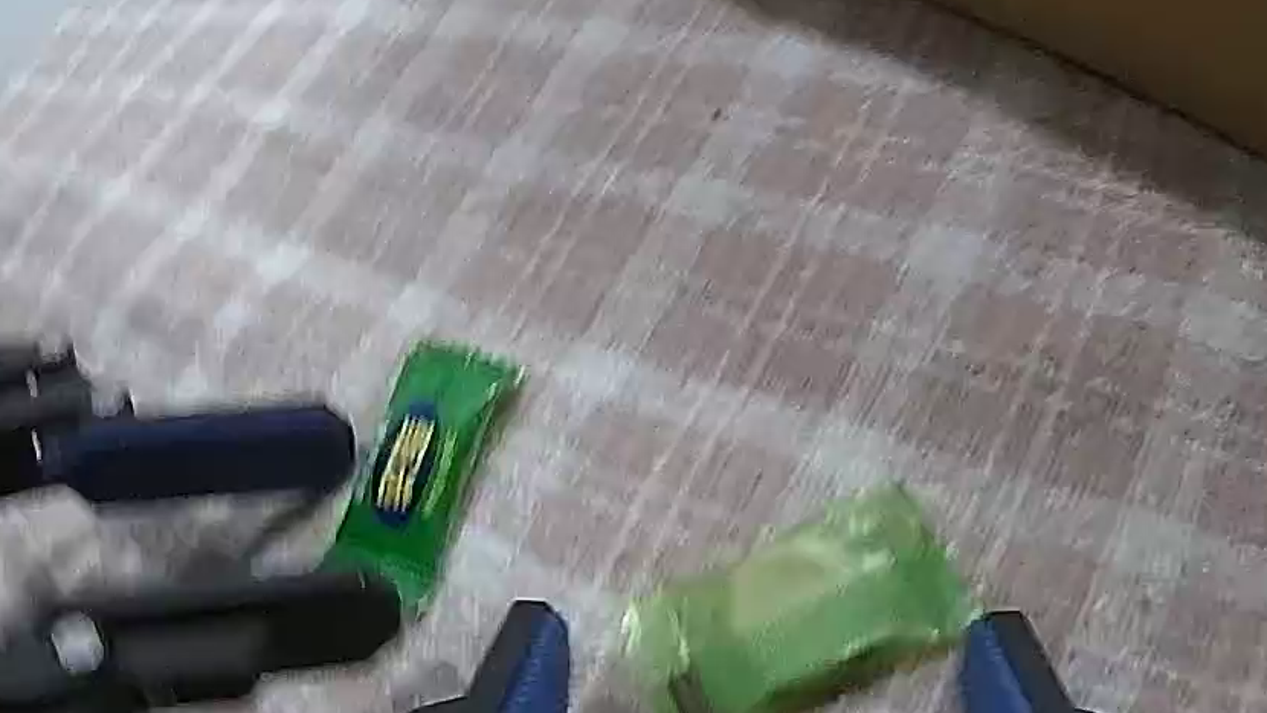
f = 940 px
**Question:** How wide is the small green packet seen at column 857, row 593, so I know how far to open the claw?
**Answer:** 0.024 meters

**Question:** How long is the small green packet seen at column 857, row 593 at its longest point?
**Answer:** 0.048 meters

